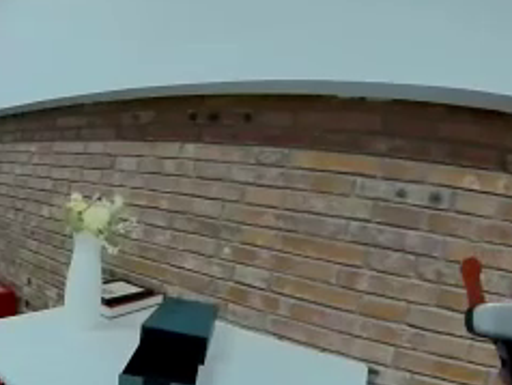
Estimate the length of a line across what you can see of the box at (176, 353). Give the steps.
Physical size ≈ 14.8 cm
Edge pixels: (138, 344), (205, 361)
Size in pixels = √((205 − 138)² + (361 − 344)²) = 69 px
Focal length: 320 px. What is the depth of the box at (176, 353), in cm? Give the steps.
Depth = focal length × physical size ÷ size in pixels = 320 × 14.8 ÷ 69 = 68.6 cm
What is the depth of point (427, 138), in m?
0.708
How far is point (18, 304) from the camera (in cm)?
153.8
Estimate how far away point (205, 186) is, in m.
1.006
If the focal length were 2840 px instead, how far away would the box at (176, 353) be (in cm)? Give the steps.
Depth = focal length × physical size ÷ size in pixels = 2840 × 14.8 ÷ 69 = 609.2 cm
